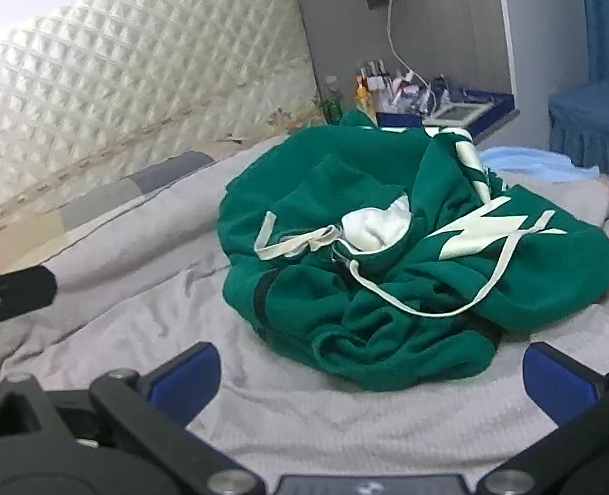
Tell me how far into the scene the spot at (138, 340) sits, measured from the camera. Answer in centimeters. No need to be exact. 64 centimeters.
Tell me how far into the scene the spot at (467, 24) sits, measured from the camera. Answer in centimeters. No need to be exact. 132 centimeters.
Tell me how far into the scene the spot at (265, 427) sits, measured from the camera. Answer in centimeters. No need to be exact. 41 centimeters.
Tell me how far into the scene the spot at (386, 192) sits, measured from the camera. Answer in centimeters. No need to be exact. 61 centimeters.
Tell me how far into the scene the spot at (463, 143) sits, measured from the camera. Answer in centimeters. No need to be exact. 57 centimeters.
Tell me how far into the scene the spot at (338, 308) sits, measured from the camera. Answer in centimeters. No need to be exact. 44 centimeters.
Let me know the depth of the spot at (413, 172). Answer in centimeters. No need to be exact. 60 centimeters.
